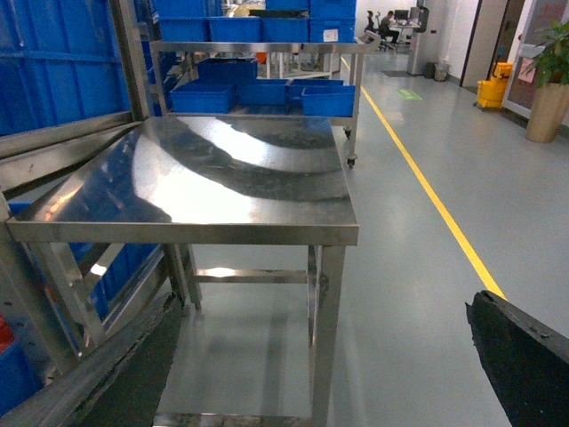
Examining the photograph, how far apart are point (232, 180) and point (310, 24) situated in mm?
2247

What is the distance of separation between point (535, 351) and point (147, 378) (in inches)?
3.38

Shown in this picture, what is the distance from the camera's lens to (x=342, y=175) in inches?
28.19

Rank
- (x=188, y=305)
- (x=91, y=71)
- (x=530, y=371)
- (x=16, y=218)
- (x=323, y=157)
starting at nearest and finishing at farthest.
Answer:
(x=530, y=371), (x=16, y=218), (x=323, y=157), (x=91, y=71), (x=188, y=305)

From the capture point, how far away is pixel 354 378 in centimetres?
121.2

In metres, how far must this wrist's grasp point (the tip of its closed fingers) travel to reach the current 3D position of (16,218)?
0.645

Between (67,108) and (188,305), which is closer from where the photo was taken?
(67,108)

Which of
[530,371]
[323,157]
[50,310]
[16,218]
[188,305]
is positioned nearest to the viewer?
[530,371]

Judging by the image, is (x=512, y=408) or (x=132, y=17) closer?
(x=512, y=408)

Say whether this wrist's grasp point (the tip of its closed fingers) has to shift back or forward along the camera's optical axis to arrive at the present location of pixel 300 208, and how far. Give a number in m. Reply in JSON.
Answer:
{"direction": "forward", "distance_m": 0.499}

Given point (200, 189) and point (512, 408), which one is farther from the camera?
point (200, 189)

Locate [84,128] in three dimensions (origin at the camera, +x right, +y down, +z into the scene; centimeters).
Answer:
(-48.8, -22.0, 84.1)

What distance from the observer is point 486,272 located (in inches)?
66.88

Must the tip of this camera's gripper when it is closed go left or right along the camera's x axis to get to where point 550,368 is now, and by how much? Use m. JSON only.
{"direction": "right", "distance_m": 0.044}

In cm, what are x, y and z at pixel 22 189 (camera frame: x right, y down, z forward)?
(-47.4, -5.6, 62.9)

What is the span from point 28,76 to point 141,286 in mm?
682

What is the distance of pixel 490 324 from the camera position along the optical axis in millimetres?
90

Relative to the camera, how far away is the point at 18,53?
2.407 feet

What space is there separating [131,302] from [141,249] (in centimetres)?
24.5

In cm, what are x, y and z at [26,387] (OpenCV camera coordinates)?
(-54.5, 34.2, 73.6)

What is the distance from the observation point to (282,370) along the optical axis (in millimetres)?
1238

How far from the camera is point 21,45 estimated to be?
734mm

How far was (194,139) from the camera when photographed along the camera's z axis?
3.033 ft

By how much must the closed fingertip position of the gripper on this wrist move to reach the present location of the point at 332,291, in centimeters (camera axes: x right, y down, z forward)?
(6.5, 10.0, 52.7)

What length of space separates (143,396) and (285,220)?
49.0 cm

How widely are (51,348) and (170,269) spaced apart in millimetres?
700

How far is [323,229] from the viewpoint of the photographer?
21.78 inches
